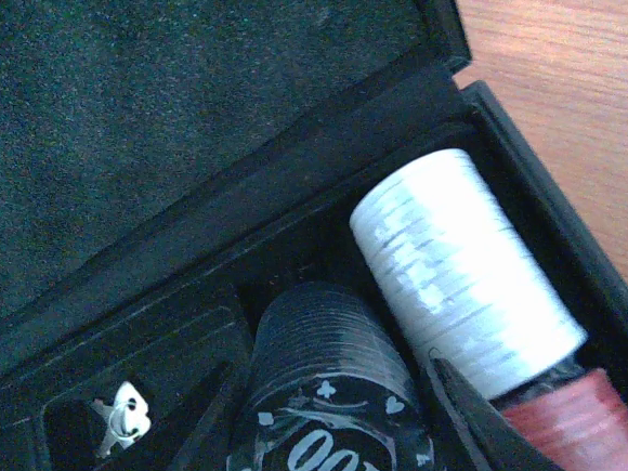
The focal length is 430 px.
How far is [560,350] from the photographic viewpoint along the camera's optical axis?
0.09 metres

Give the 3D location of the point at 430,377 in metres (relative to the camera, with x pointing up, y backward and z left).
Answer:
(-0.027, -0.080, -0.022)

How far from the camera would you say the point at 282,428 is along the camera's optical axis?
6.3cm

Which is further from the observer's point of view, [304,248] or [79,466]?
[79,466]

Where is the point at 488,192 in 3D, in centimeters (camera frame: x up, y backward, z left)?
(1.1, -10.2, -4.3)

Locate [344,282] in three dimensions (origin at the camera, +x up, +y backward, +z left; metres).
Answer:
(-0.015, -0.133, -0.010)

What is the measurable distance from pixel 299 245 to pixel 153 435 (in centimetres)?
7.4

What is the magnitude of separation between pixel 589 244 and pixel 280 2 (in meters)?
0.09

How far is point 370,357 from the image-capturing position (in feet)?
0.27

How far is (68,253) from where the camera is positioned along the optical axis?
0.465ft

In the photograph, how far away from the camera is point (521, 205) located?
0.10 m

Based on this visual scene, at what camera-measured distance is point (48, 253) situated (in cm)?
14.0

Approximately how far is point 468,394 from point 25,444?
0.620 ft

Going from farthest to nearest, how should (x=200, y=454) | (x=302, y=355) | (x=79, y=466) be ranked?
(x=79, y=466) → (x=302, y=355) → (x=200, y=454)

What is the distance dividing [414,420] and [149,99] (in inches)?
3.82

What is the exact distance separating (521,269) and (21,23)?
121mm

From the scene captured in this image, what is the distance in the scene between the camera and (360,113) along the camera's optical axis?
114mm

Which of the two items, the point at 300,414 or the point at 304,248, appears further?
the point at 304,248

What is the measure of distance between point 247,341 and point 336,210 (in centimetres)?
5.2

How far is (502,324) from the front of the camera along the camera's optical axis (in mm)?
90

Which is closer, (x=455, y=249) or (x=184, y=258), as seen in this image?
(x=455, y=249)

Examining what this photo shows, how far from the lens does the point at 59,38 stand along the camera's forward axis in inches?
3.71

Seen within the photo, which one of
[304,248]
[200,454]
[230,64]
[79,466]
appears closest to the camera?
[200,454]
